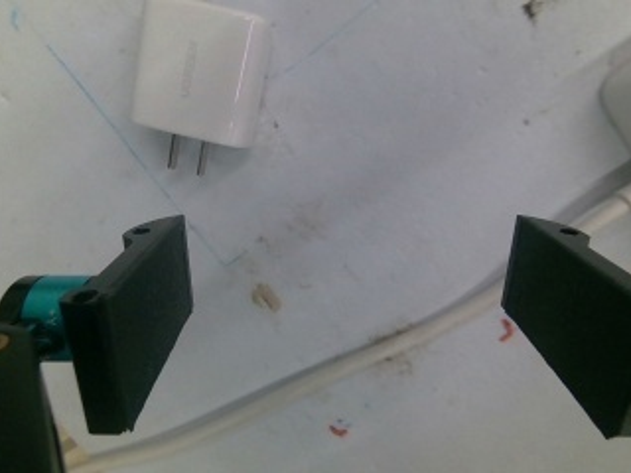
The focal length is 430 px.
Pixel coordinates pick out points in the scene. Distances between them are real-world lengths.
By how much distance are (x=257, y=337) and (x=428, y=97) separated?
134mm

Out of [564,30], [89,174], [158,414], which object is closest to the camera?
[564,30]

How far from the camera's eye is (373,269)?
195 mm

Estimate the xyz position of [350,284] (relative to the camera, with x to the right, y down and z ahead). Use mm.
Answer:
(16, 22, 197)

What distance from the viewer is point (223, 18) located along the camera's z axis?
15.2cm

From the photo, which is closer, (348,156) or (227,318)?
(348,156)

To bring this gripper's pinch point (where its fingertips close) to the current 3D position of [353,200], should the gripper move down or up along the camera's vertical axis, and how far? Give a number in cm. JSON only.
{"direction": "up", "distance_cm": 2.2}

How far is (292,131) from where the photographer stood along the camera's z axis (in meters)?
0.185

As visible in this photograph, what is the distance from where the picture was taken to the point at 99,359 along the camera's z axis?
69 millimetres

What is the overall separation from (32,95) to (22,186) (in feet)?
0.141

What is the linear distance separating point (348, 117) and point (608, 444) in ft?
0.642

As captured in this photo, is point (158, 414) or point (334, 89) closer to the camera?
point (334, 89)

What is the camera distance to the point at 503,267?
0.190m

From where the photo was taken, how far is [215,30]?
0.152 metres

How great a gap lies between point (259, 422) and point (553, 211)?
0.558 ft

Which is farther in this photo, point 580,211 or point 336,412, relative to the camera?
point 336,412

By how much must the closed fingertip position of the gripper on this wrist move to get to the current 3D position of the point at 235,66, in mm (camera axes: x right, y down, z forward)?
(-38, -69, 43)

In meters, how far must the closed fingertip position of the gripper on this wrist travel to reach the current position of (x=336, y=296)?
0.089

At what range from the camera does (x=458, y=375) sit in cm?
20.2

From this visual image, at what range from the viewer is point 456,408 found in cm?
20.5

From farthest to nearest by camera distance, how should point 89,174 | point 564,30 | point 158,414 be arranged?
point 158,414
point 89,174
point 564,30

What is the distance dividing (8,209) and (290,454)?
18.5 centimetres

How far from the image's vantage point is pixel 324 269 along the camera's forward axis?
197 mm

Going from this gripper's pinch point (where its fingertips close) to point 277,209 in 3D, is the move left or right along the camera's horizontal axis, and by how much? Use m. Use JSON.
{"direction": "left", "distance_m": 0.026}

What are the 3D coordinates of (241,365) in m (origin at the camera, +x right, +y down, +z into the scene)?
(-0.037, 0.064, 0.210)

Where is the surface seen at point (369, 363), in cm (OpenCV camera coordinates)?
(2.6, 6.0, 20.3)

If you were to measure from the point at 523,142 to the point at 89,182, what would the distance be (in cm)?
19.4
